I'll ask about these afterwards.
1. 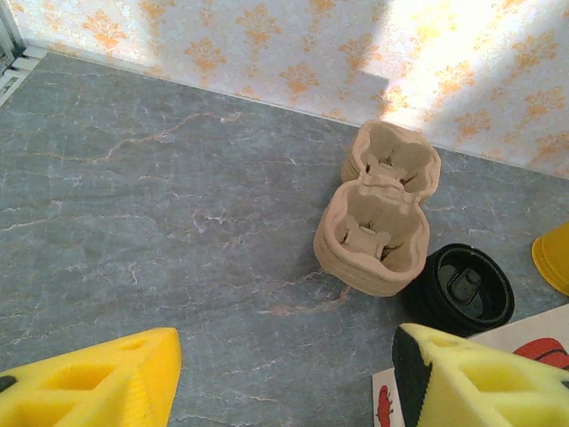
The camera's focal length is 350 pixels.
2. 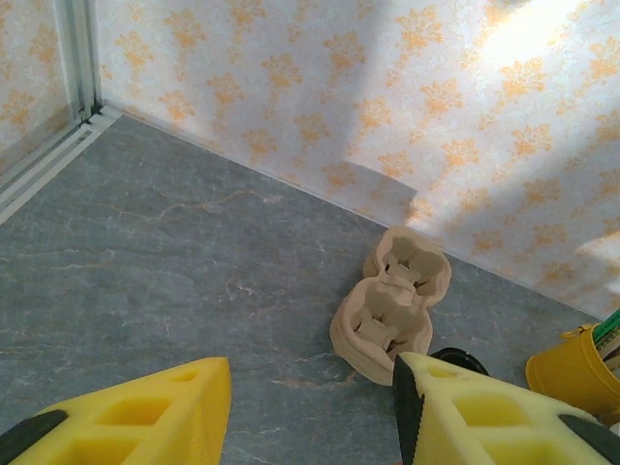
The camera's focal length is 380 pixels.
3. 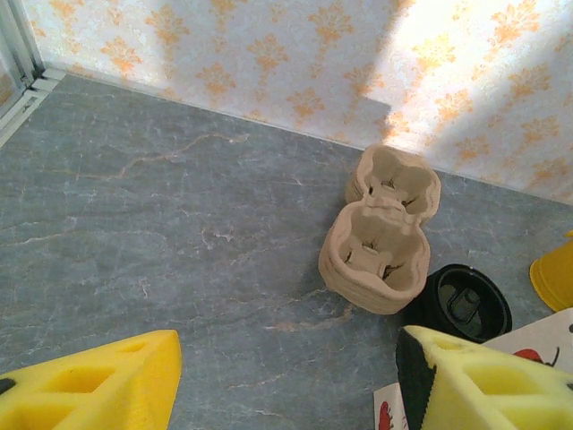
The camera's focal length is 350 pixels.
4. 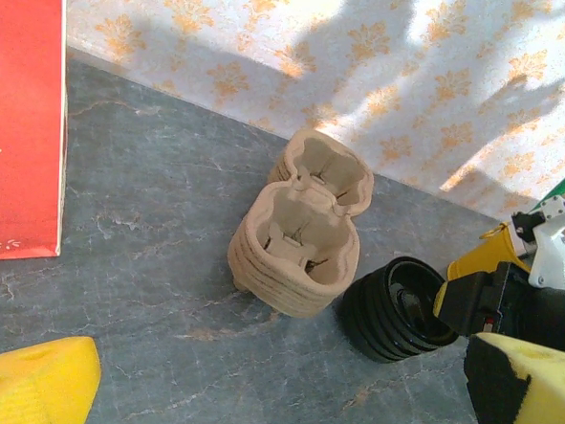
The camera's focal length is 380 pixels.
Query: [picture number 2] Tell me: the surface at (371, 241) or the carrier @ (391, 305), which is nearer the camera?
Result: carrier @ (391, 305)
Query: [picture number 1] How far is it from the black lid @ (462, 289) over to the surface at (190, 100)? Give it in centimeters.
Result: 42.5
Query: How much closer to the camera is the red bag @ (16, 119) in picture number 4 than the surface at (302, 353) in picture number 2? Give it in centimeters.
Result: 26.9
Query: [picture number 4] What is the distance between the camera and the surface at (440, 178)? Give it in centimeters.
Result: 66.7
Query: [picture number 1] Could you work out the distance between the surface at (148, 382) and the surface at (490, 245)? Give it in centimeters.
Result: 50.4
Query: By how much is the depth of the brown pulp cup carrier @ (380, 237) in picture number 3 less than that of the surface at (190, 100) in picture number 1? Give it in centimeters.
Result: 10.0
